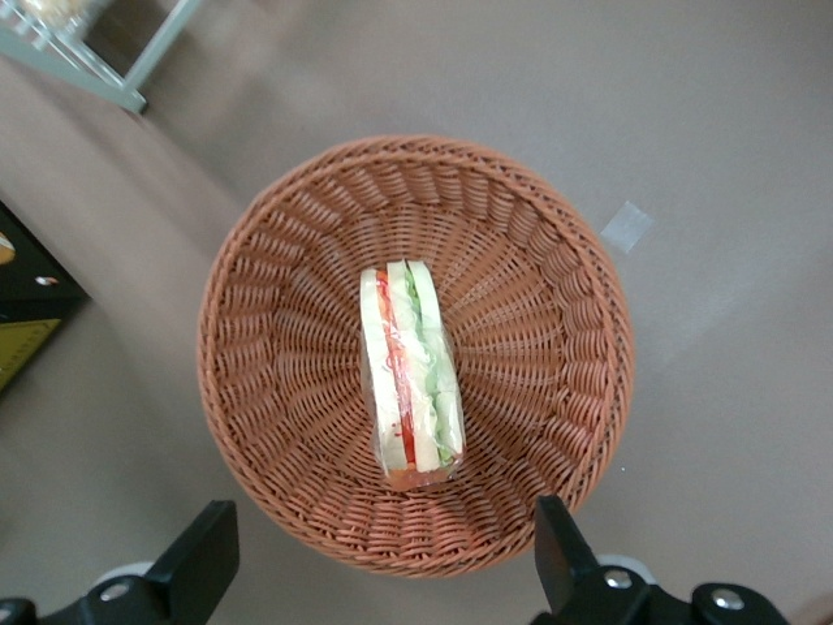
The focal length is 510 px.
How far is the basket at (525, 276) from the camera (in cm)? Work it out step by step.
Real size ≈ 29.2 cm
Edges: (415, 137), (415, 576)
Apparent size = 576 − 137 = 439 px
Depth = focal length × real size ÷ apparent size = 510 × 29.2 ÷ 439 = 33.9 cm
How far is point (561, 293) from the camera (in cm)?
35.1
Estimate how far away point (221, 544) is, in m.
0.134
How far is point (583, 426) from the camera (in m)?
0.333
